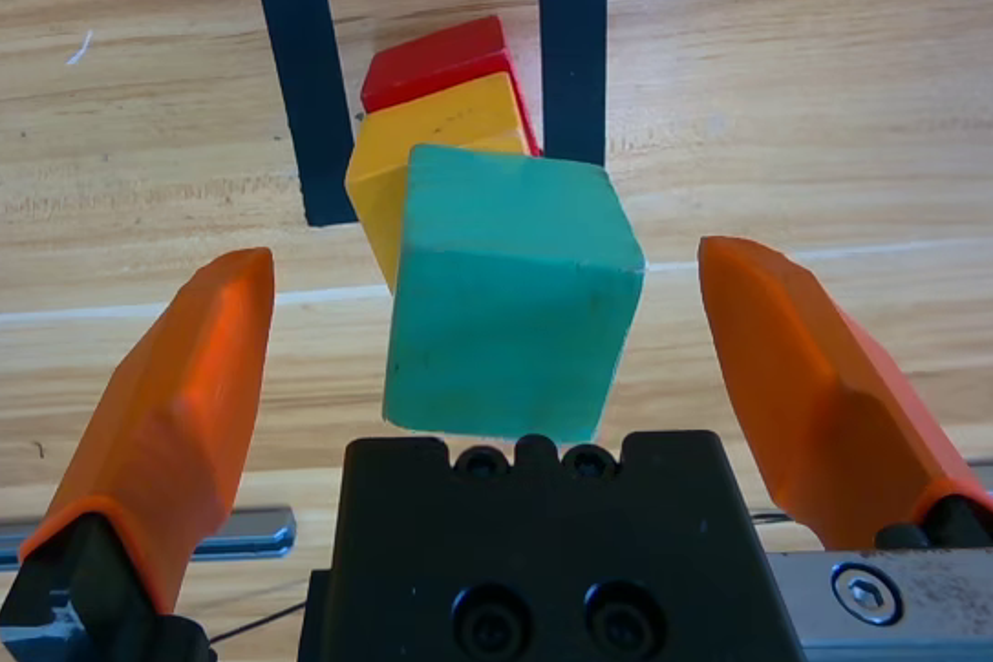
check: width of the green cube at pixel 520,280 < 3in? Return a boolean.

true

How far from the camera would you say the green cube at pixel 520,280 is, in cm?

Depth: 11cm.

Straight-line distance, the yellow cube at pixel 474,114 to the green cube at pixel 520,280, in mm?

It comes to 58mm.

